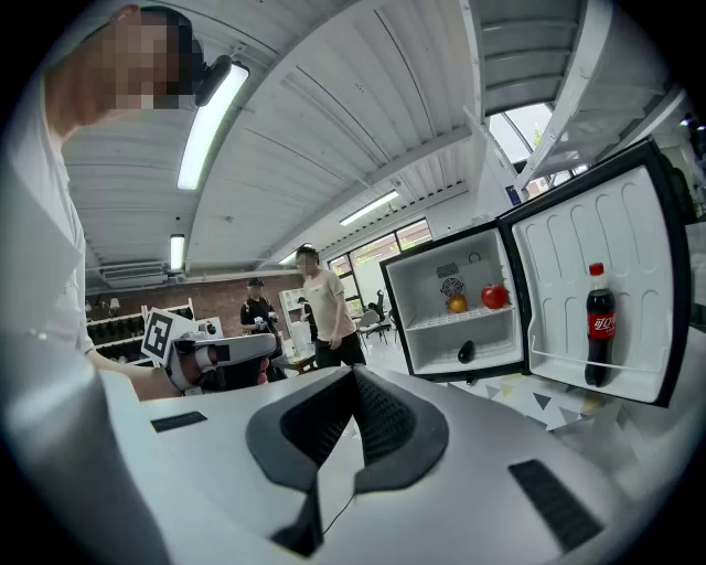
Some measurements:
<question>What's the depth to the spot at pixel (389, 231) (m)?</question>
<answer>4.101 m.</answer>
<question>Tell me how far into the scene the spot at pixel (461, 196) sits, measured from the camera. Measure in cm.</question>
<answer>317.0 cm.</answer>
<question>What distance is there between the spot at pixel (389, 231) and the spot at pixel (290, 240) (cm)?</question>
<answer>241.3 cm.</answer>
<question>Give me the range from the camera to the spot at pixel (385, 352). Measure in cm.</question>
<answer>286.9 cm.</answer>
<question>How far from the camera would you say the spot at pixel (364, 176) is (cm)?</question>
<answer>236.6 cm.</answer>
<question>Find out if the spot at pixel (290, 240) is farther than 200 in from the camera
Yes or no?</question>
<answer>No.</answer>
